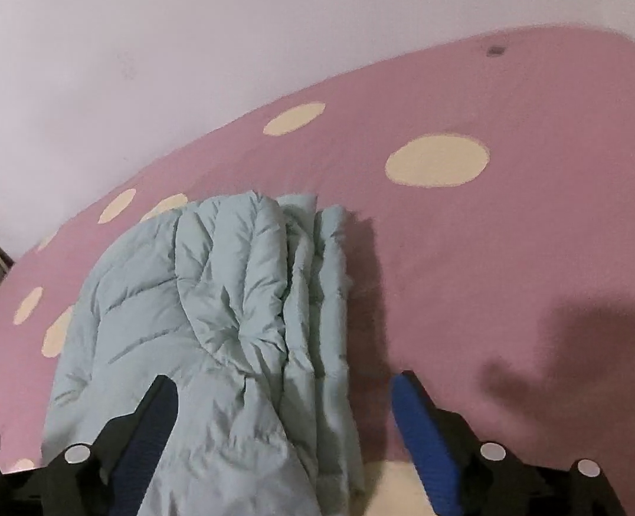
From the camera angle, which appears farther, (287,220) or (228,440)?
(287,220)

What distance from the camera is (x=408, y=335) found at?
232mm

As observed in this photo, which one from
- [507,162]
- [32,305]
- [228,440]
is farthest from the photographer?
[32,305]

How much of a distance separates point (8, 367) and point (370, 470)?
2.063 feet

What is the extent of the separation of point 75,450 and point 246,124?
67.2 centimetres

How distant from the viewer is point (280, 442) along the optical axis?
0.14 metres

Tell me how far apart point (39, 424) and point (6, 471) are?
0.09 metres

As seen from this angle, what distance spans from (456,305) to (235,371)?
152mm

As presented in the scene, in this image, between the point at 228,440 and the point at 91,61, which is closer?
the point at 228,440

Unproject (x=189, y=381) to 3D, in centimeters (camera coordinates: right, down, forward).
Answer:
(-6.3, 6.1, 16.5)

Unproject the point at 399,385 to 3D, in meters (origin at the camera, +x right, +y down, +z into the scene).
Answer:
(0.026, 0.039, 0.107)

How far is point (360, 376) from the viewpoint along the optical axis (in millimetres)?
222

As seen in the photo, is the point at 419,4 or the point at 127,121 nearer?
the point at 419,4

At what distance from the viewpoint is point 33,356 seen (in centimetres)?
42.4

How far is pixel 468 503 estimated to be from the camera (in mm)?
60

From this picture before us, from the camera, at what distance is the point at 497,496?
0.184 feet

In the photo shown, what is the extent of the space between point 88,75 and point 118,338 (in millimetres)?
698

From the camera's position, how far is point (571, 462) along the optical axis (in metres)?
0.13

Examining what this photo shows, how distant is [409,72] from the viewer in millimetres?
551

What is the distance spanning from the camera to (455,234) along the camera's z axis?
27.8 cm

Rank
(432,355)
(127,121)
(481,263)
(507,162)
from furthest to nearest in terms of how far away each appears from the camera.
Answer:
(127,121), (507,162), (481,263), (432,355)

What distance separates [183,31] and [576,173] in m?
0.69

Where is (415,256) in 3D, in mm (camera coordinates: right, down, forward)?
(77, -2, 278)
